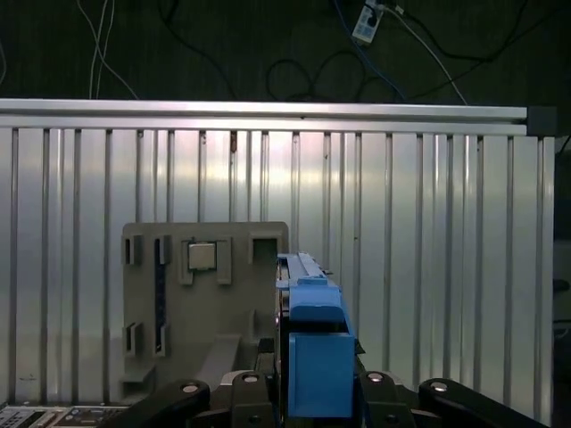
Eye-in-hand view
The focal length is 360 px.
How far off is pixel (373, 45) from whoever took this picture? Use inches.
About 50.9 inches from the camera.
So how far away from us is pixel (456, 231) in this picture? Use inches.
Depth: 18.0 inches.
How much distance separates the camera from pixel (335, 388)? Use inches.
I'd estimate 4.4 inches.
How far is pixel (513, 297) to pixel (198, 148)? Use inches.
That's roughly 17.7 inches.
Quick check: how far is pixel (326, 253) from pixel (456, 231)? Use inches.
I get 6.8 inches.
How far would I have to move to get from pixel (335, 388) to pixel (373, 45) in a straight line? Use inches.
It comes to 55.2 inches.
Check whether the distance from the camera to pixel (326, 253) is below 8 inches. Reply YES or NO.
NO
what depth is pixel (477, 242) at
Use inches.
Maybe 18.0 inches.
